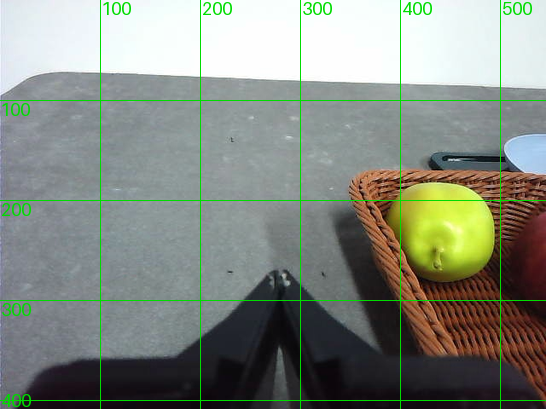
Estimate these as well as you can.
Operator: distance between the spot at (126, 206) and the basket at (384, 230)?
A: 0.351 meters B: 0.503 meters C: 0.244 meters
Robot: C: 0.244 meters
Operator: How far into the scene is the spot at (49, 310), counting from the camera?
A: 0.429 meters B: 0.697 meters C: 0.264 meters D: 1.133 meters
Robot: C: 0.264 meters
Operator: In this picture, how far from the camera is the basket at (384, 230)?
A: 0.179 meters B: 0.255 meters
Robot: B: 0.255 meters
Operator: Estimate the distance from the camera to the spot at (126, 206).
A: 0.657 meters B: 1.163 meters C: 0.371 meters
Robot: C: 0.371 meters
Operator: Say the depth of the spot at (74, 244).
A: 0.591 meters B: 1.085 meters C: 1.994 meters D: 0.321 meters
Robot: D: 0.321 meters
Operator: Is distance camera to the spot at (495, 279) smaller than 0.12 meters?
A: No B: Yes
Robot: A: No
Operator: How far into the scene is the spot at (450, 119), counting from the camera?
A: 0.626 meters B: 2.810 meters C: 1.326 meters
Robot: A: 0.626 meters
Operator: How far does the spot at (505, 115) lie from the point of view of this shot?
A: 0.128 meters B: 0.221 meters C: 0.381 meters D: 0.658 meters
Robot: D: 0.658 meters
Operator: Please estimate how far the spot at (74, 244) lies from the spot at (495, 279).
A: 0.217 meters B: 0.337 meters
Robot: B: 0.337 meters
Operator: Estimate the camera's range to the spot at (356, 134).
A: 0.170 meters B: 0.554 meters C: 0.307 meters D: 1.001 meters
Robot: B: 0.554 meters
